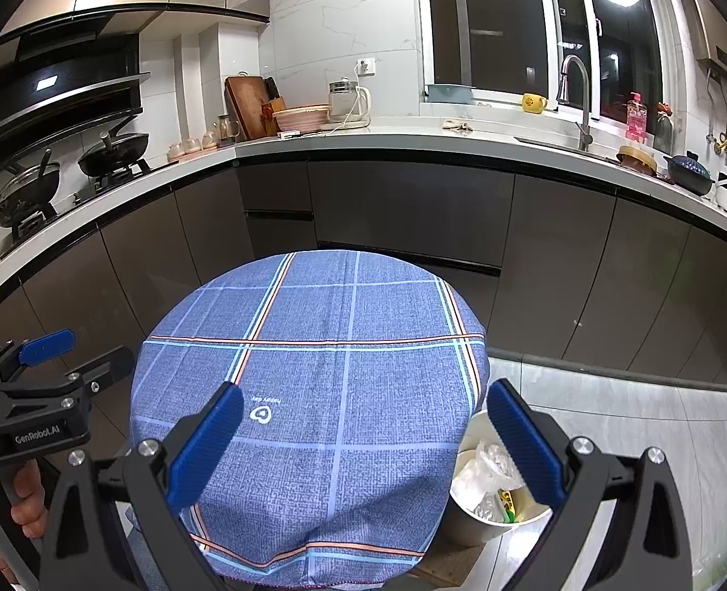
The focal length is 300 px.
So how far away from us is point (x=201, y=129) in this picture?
1.319m.

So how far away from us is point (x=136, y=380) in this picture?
0.363m.

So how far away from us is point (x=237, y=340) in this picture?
0.444m.

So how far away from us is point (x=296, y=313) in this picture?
0.496m.

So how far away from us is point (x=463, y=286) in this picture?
1.007m.

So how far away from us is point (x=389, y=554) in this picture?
0.255m.

